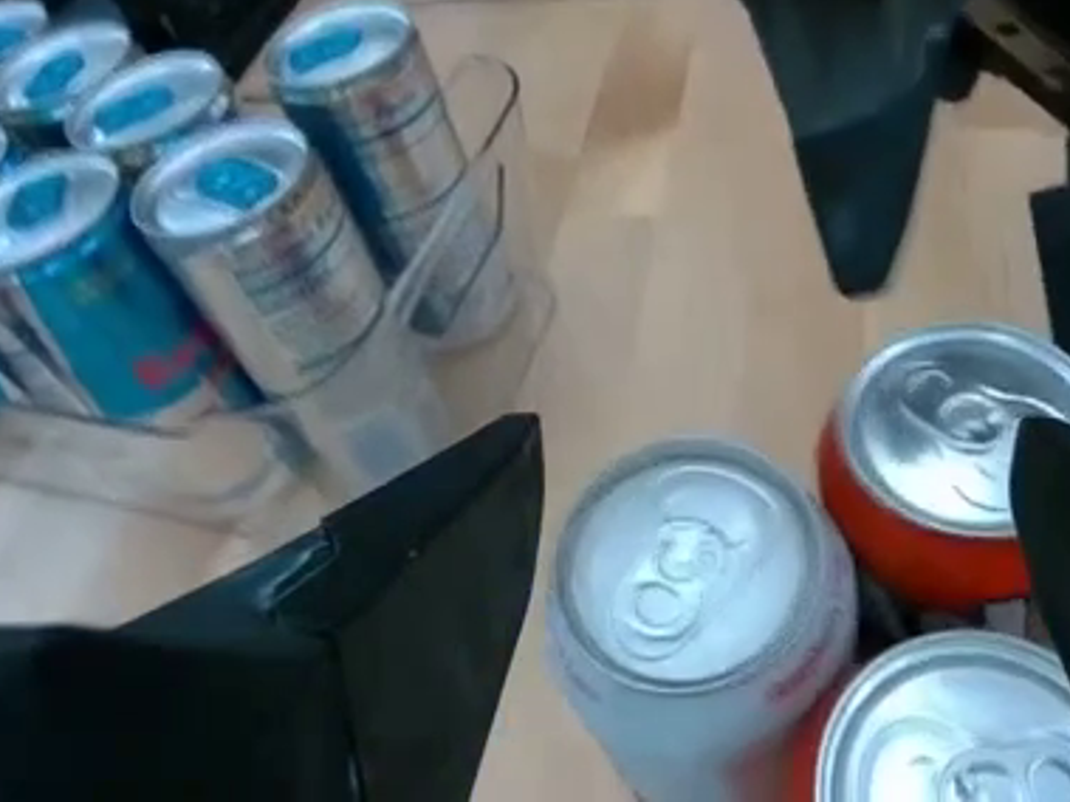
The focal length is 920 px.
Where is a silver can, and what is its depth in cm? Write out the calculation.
Position in the image: (159, 100)
Edges: (86, 149), (217, 66)
Apparent span = sqrt((217 - 86)^2 + (149 - 66)^2) = 155 px
Actual span ≈ 4.8 cm
Depth = focal length * actual span / apparent span = 920 * 4.8 / 155 = 28.5 cm
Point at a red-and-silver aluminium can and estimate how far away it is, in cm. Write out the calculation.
Position in the image: (704, 608)
Edges: (549, 619), (854, 619)
Apparent span = 854 - 549 = 305 px
Actual span ≈ 5.9 cm
Depth = focal length * actual span / apparent span = 920 * 5.9 / 305 = 17.8 cm
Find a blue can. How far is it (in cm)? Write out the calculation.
Position in the image: (83, 309)
Edges: (3, 177), (158, 424)
Apparent span = sqrt((158 - 3)^2 + (424 - 177)^2) = 292 px
Actual span ≈ 8.6 cm
Depth = focal length * actual span / apparent span = 920 * 8.6 / 292 = 27.1 cm
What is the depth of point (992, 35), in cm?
21.8
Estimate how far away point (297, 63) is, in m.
0.301
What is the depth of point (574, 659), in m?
0.168
